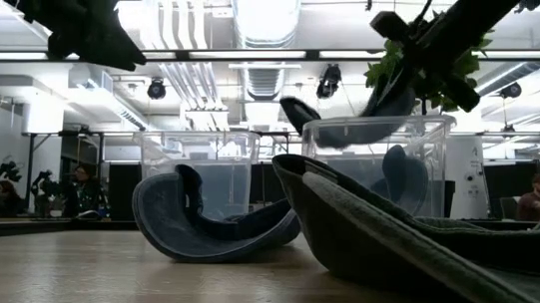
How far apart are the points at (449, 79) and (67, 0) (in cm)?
52.2
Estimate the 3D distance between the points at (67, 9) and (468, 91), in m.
0.54
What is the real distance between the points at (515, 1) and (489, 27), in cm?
3.4
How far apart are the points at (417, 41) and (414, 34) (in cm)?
2.7
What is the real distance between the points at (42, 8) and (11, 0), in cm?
3.2
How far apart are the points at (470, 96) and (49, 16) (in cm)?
56.1
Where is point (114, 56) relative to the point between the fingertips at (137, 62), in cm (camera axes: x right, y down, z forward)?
-3.4, -0.8, -0.2
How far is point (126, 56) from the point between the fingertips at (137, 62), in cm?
4.1
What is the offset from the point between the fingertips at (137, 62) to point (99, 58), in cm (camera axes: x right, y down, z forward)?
-5.2, -0.1, -1.5
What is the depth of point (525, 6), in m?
0.41
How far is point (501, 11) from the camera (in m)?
0.40
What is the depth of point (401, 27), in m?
0.42
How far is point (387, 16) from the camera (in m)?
0.42
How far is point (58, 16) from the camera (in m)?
0.41
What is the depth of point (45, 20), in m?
0.41
